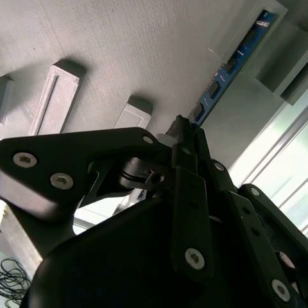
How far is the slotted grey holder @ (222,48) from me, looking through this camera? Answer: 0.137 m.
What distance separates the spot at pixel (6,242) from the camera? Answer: 0.078 m.
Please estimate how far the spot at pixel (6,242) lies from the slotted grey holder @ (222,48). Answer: 0.131 m.
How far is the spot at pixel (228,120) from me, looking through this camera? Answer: 0.171 m.
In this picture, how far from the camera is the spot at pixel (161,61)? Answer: 0.153 m.
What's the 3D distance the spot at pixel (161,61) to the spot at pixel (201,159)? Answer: 0.067 m.
